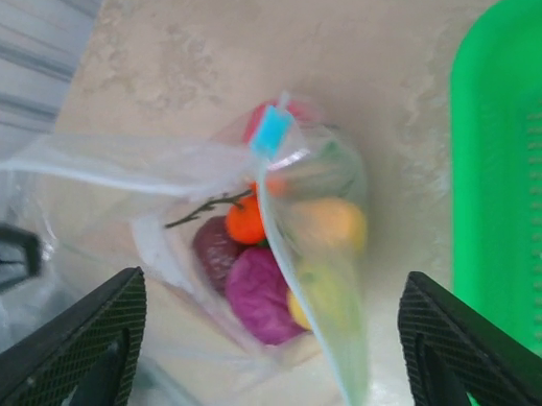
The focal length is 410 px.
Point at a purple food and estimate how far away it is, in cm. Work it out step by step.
Position in the image: (257, 288)
Edges: (240, 256), (281, 343)
Span in the image = √((281 − 240)² + (343 − 256)²) = 96 px
Physical span ≈ 7.1 cm
Depth = focal length × physical span ÷ span in the image = 410 × 7.1 ÷ 96 = 30.3 cm
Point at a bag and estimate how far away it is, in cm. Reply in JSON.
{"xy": [111, 203], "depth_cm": 52.5}
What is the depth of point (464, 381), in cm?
6.9
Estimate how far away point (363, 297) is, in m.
0.362
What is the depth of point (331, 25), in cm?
42.3
